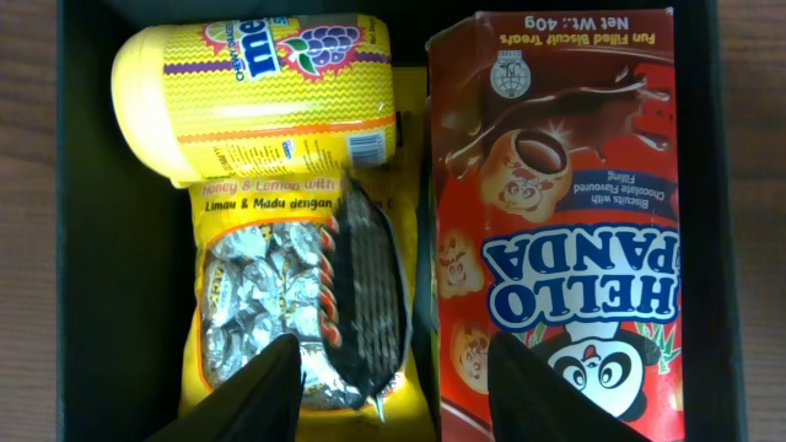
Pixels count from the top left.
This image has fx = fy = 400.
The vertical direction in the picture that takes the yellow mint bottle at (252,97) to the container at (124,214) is down.
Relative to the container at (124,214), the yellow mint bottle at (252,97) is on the right in the image.
